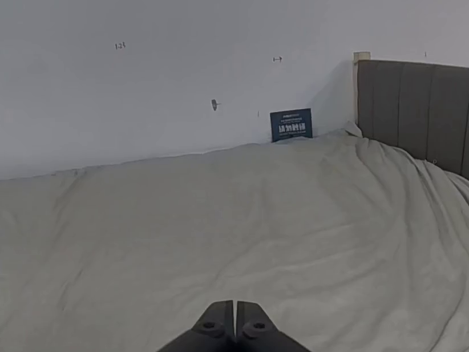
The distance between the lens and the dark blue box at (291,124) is 133.4 cm.
